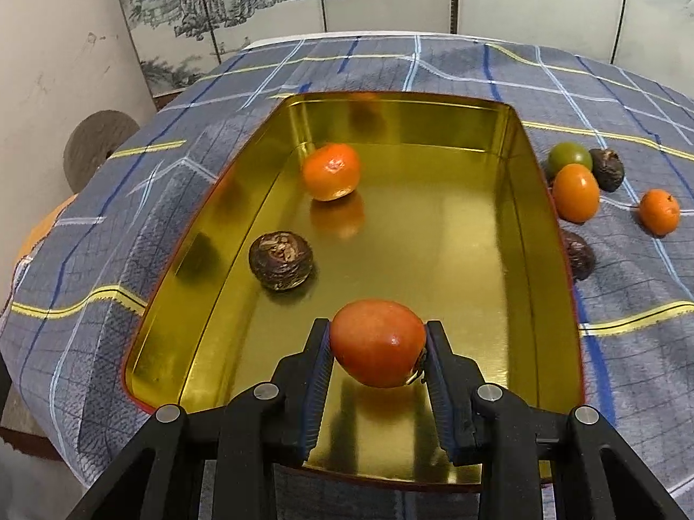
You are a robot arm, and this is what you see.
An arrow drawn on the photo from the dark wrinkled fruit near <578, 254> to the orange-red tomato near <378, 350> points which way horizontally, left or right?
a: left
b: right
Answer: a: left
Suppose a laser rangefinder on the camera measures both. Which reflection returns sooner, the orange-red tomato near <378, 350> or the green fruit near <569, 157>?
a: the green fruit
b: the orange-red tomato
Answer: b: the orange-red tomato
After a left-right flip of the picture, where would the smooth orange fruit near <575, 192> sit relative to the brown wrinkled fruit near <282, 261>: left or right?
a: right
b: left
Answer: b: left
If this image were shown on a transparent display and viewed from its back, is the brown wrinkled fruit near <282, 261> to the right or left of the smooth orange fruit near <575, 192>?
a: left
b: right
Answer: b: right
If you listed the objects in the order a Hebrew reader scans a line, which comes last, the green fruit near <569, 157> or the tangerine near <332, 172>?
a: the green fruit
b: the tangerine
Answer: b: the tangerine
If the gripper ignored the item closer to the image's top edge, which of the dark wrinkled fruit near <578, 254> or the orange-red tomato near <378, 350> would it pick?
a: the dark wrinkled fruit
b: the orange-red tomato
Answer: b: the orange-red tomato
